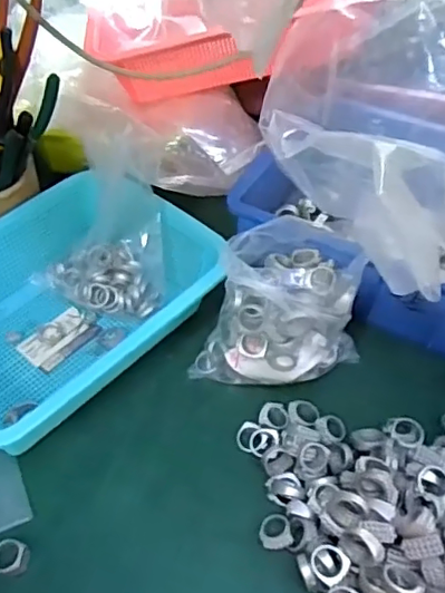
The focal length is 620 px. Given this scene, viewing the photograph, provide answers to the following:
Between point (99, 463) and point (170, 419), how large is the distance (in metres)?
0.065

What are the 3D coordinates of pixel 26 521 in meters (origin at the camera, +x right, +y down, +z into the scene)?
(-0.144, 0.165, 0.436)

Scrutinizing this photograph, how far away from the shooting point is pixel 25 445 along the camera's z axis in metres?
0.472

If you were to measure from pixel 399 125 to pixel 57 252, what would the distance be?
34.5cm

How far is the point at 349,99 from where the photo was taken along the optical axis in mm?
600

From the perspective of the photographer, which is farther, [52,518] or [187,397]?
[187,397]

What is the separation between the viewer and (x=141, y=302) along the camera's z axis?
56.5cm

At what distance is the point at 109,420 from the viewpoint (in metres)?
0.492

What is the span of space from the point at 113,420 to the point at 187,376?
76mm

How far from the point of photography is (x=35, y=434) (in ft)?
1.569

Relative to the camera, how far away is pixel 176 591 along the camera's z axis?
411mm

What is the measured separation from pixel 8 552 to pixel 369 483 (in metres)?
0.253

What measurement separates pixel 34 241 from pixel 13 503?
0.248m

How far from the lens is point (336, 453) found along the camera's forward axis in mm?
472

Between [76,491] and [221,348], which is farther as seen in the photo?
[221,348]

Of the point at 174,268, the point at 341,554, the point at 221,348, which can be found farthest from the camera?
the point at 174,268

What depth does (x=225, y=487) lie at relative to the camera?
459 millimetres

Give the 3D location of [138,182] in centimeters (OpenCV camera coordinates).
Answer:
(-7.2, -9.7, 52.4)

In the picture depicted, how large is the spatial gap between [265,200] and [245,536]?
0.311 metres

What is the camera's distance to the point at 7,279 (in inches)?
22.21

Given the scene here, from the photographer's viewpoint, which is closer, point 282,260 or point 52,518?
point 52,518

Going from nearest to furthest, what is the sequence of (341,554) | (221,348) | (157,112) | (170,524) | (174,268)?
(341,554) < (170,524) < (221,348) < (174,268) < (157,112)

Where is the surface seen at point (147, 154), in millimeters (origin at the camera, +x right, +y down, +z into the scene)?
(-63, -117, 509)
